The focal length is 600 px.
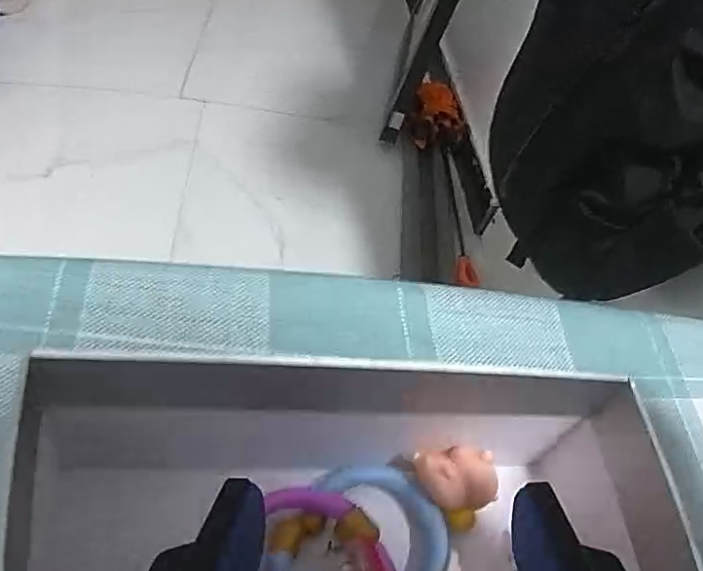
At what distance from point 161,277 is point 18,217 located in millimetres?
668

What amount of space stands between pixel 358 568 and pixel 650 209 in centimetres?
38.9

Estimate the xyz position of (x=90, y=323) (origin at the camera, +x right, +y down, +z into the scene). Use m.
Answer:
(-0.097, 0.012, 0.209)

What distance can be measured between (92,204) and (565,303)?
2.382ft

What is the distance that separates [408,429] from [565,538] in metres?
0.094

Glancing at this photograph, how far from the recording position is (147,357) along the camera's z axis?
138 mm

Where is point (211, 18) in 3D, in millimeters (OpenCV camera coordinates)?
(-330, -630, 1287)

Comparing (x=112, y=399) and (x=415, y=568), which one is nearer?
(x=112, y=399)

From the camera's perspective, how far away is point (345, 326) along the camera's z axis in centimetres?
24.3

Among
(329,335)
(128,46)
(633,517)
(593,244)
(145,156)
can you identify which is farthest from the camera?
(128,46)

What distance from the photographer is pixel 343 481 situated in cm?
18.6

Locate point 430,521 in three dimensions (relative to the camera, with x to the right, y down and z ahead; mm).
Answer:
(25, 76, 182)

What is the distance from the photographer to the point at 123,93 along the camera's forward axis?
1009 millimetres

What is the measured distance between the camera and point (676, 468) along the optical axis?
239mm

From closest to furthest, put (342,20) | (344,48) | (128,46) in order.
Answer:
(128,46)
(344,48)
(342,20)

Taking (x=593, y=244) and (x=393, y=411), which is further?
(x=593, y=244)

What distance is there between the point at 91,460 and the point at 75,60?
1114mm

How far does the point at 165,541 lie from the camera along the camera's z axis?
0.164 m

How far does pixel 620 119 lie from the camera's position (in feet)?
1.373

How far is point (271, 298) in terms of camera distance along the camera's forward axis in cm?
24.3

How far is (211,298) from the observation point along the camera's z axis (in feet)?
0.766

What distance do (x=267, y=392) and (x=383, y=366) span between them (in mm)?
31

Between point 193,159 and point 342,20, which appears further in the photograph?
point 342,20
